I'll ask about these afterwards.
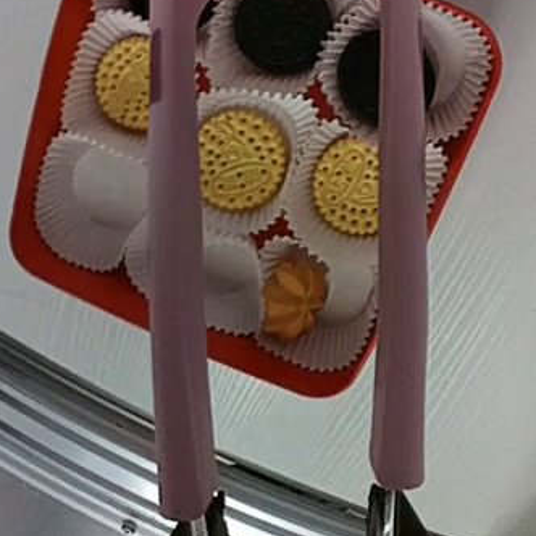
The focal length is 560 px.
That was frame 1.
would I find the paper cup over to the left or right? Left.
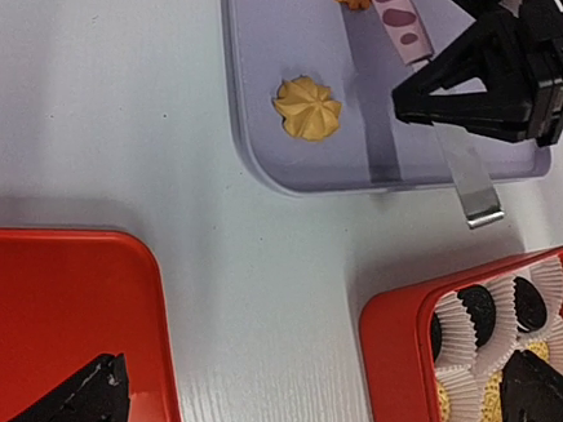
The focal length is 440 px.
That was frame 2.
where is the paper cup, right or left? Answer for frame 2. Right.
